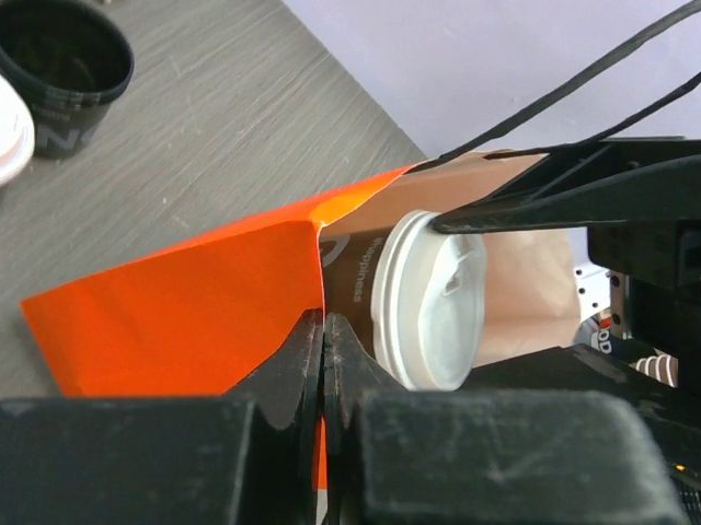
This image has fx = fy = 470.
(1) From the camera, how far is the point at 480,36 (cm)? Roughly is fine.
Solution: 62
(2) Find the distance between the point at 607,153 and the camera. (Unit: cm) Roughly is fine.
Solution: 20
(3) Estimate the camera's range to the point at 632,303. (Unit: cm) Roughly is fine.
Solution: 22
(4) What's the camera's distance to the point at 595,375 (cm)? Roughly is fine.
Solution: 22
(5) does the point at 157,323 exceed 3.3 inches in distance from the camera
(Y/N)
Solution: Y
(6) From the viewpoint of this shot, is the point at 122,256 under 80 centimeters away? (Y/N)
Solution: Y
